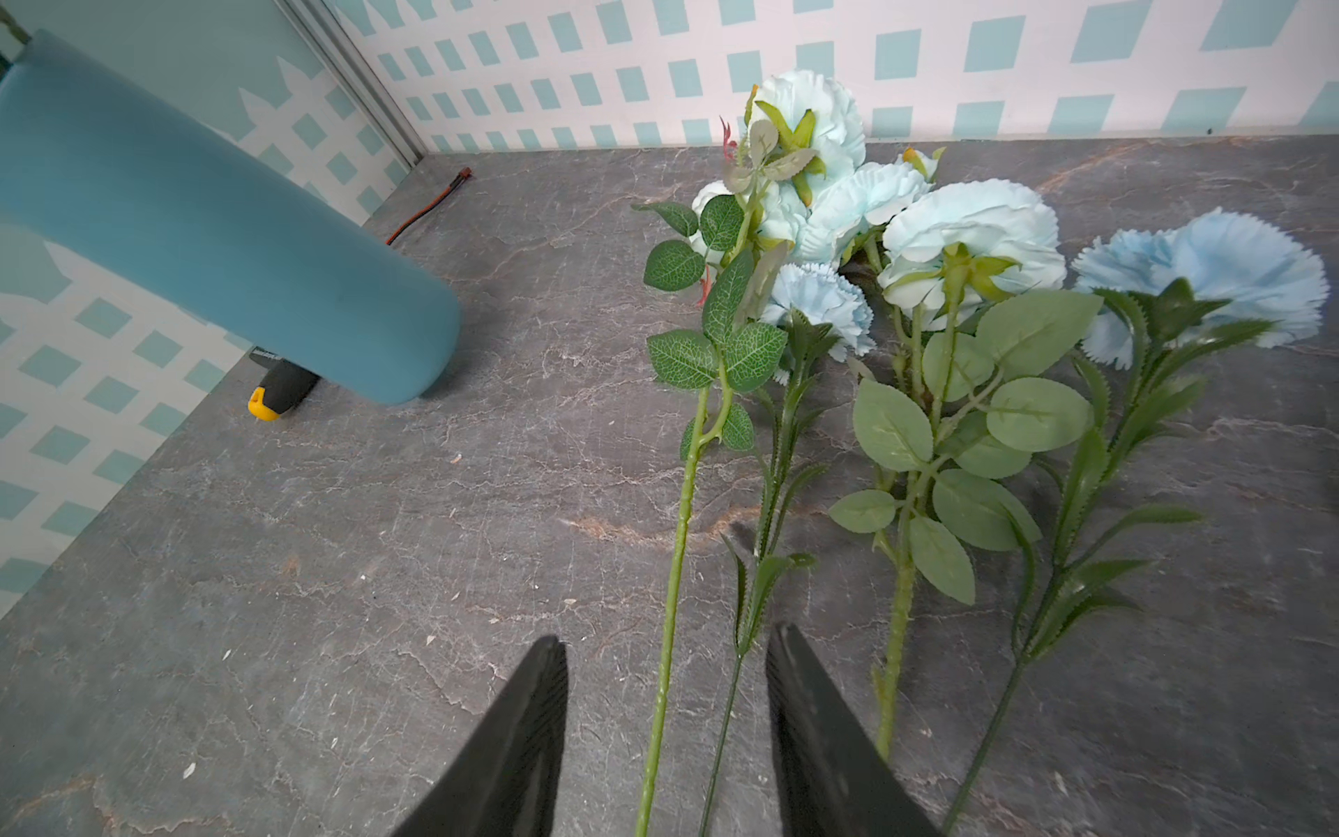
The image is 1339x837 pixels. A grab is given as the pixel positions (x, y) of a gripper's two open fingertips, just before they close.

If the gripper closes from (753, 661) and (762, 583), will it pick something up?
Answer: No

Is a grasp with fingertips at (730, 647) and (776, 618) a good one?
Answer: No

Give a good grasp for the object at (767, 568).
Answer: [[731, 597], [787, 646]]

